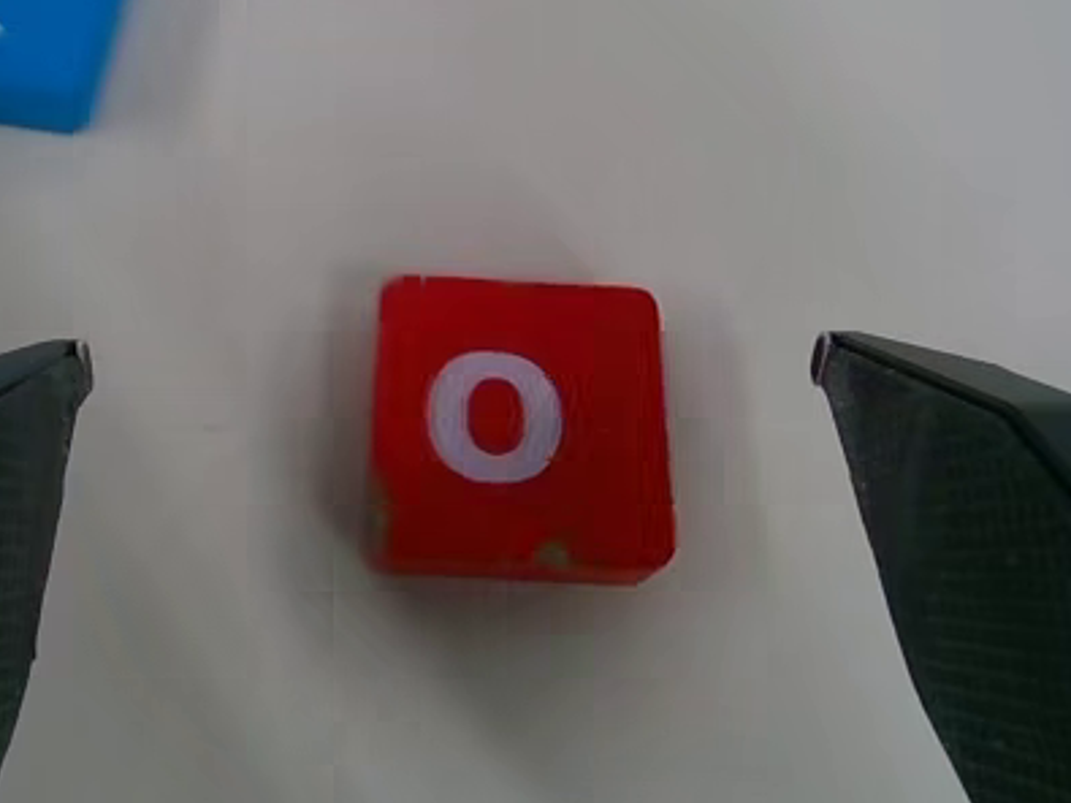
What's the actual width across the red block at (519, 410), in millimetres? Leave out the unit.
31
